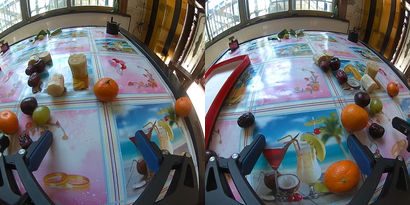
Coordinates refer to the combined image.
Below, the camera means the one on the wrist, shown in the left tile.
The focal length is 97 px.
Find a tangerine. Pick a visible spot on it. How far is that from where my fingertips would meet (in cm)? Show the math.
Where the fingertips would meet: pixel (94, 130), depth ≈ 12.9 cm
Tangerine: pixel (105, 89), depth ≈ 11.6 cm
Ahead = object depth - fingertip depth = 11.6 - 12.9 = -1.3 cm
Right of the fingertips ≈ 1.4 cm
Down from the fingertips ≈ -5.4 cm
Distance = √(ahead² + right² + down²) = √((-1.3)² + 1.4² + (-5.4)²) = 5.7 cm
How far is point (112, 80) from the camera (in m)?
0.12
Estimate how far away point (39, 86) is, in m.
0.15
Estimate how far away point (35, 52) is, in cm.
23.9
